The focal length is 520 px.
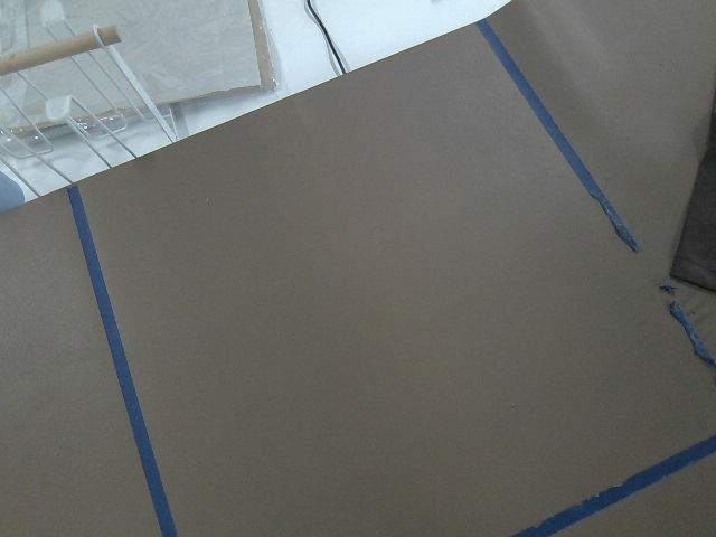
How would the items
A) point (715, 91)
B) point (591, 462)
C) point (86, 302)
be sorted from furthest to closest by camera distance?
point (715, 91) > point (86, 302) > point (591, 462)

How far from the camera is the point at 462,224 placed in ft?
1.404

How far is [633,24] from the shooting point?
1.578 feet

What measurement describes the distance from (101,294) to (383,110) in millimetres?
287

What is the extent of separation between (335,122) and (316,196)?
2.92 inches

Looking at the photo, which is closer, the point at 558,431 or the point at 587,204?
the point at 558,431

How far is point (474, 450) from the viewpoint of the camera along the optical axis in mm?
373

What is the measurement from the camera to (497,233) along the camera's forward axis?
424mm

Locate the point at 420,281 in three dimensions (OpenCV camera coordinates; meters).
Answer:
(0.049, 0.008, 0.415)

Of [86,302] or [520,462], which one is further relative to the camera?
[86,302]

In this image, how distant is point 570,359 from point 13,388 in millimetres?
429

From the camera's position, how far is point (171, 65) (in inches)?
23.75

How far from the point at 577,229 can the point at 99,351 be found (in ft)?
1.295

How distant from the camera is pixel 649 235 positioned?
16.39 inches

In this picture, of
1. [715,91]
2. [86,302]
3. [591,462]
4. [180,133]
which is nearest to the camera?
[591,462]

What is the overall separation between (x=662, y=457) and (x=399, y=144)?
0.313m

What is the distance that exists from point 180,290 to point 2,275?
0.155m

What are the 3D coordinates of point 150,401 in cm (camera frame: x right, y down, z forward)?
(-15.9, 9.9, 39.7)

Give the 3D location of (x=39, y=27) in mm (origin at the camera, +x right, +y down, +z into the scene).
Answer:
(-387, -297, 628)

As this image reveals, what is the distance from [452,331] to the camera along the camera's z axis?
40.1cm

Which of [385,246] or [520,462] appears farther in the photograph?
[385,246]

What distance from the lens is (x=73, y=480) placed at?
0.381m

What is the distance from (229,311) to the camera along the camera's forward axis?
1.364ft
